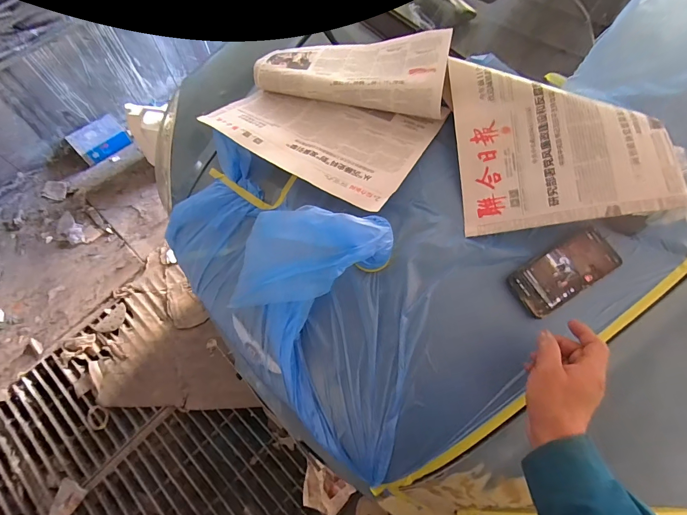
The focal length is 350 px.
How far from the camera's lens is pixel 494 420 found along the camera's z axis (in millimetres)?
513

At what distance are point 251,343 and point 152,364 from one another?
1055 mm

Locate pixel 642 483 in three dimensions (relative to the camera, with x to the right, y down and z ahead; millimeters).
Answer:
(421, 317, 496)

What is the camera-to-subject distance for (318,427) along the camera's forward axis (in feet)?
1.91

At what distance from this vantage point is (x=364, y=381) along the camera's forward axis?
54.8 centimetres

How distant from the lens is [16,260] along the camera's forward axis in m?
1.68

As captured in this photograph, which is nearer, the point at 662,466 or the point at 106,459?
the point at 662,466

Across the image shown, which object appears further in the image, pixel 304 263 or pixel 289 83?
pixel 289 83

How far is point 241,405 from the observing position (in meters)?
1.35

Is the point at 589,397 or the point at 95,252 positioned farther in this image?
the point at 95,252

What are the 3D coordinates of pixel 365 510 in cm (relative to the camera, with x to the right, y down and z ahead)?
(7.1, 82.8, 115.1)

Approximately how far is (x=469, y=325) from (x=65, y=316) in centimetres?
173.7

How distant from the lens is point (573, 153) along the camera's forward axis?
506mm

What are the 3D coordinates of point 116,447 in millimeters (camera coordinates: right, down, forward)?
(-840, 705, 1307)

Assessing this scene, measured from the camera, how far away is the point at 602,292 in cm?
52.4

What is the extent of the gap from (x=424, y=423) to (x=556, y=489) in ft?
0.62

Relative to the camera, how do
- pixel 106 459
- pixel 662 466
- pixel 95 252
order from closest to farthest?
pixel 662 466
pixel 106 459
pixel 95 252

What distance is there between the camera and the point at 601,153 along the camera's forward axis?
1.607 ft

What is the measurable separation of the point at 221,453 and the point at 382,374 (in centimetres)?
106.1

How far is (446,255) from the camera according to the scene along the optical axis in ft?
1.81

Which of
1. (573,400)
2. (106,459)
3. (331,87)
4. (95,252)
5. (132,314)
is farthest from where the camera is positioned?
(95,252)

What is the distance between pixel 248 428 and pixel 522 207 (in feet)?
4.07
